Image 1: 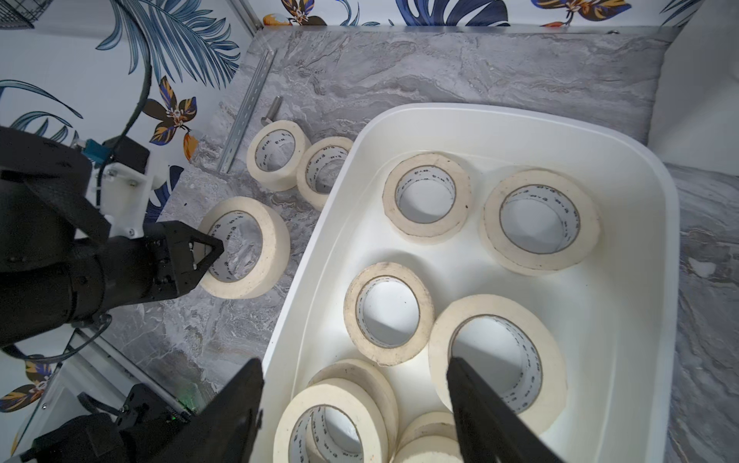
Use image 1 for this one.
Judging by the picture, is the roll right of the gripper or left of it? right
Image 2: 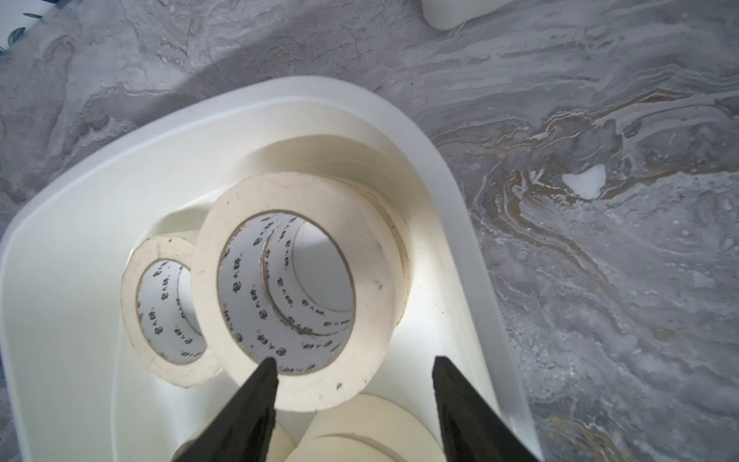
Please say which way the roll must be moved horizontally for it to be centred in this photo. right
